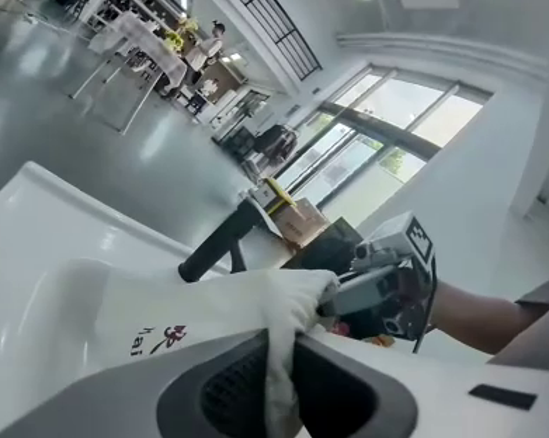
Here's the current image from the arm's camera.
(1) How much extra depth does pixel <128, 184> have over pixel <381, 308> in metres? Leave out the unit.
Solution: 0.89
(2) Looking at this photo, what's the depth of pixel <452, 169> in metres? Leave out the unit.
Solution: 2.11
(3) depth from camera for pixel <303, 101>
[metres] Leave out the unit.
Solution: 4.84
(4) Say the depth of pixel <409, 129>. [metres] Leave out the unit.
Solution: 3.05
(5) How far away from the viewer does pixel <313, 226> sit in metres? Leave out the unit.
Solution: 3.02
